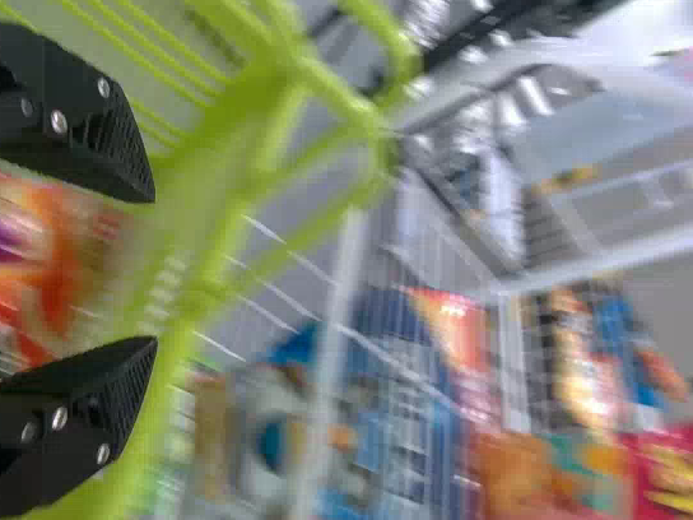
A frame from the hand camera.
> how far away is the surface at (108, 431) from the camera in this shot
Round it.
around 14 centimeters
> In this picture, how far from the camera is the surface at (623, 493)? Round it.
around 31 centimeters
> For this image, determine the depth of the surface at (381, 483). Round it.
around 39 centimeters
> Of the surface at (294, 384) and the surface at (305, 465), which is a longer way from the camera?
the surface at (294, 384)
